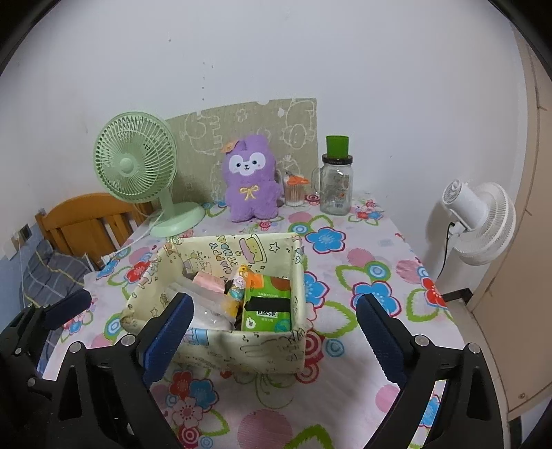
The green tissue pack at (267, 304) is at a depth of 22 cm.
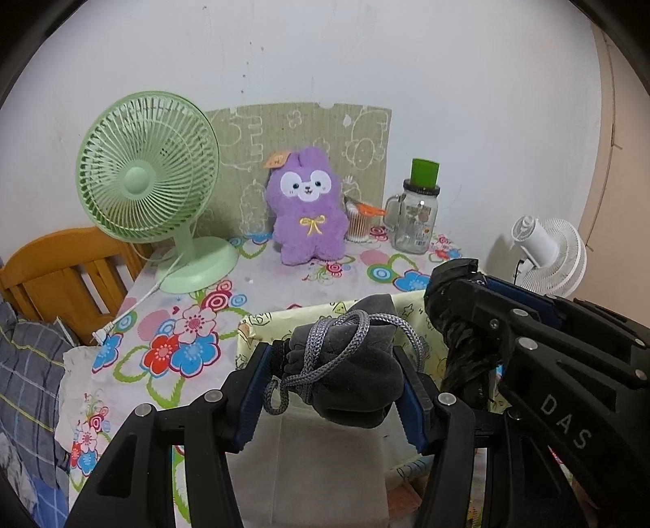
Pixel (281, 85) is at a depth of 35 cm.
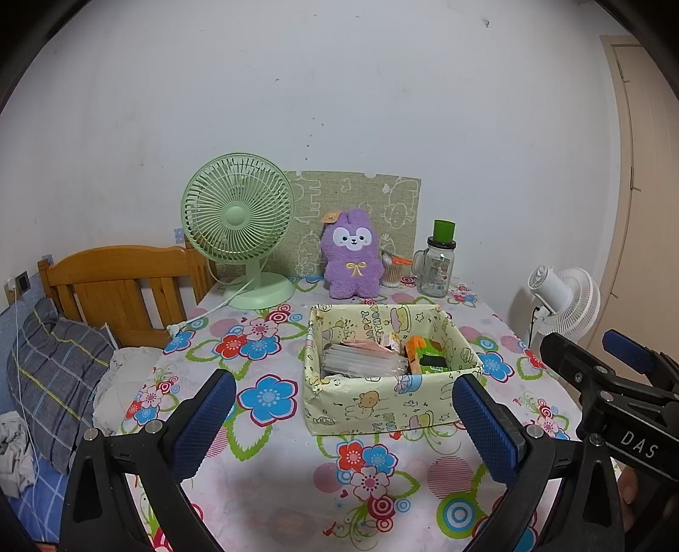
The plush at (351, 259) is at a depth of 58 cm.
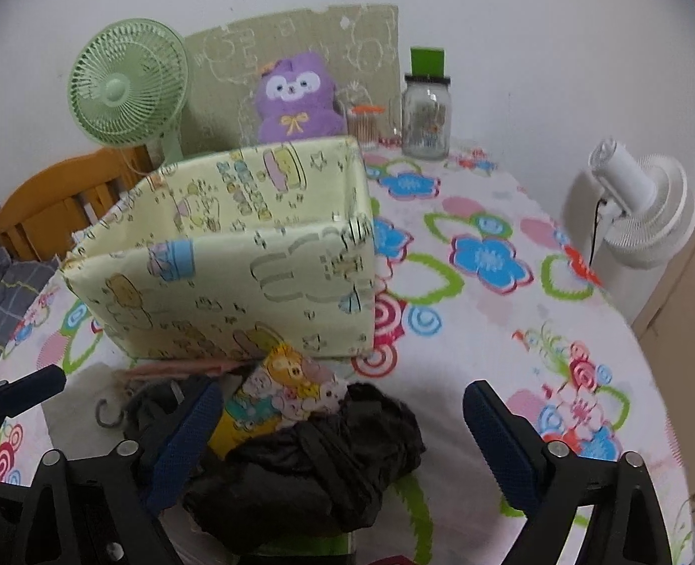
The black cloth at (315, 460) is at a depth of 10 cm.
